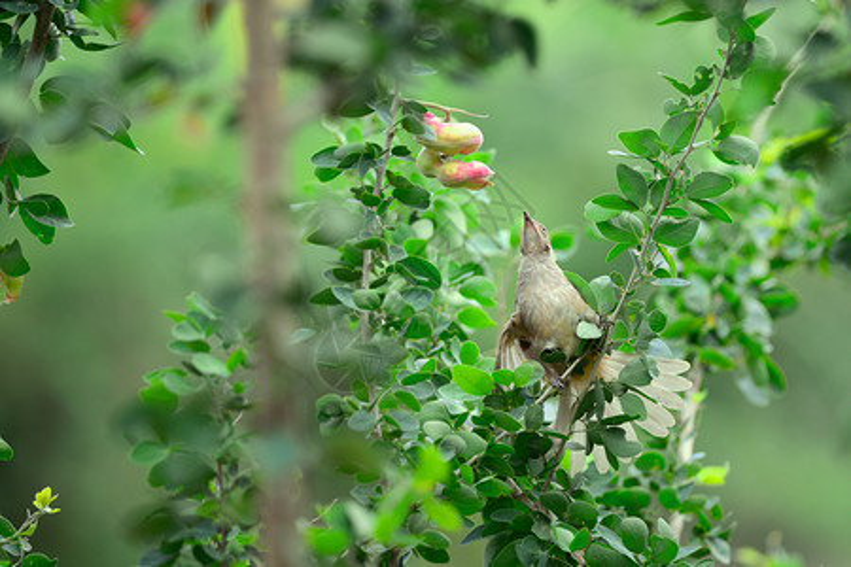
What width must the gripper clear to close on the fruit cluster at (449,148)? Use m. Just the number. 0.057
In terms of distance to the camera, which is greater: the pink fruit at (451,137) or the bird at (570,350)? bird
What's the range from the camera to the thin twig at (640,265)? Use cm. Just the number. 89.4
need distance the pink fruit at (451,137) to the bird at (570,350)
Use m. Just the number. 0.236
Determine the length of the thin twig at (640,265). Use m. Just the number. 0.296
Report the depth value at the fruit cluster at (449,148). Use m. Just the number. 0.948
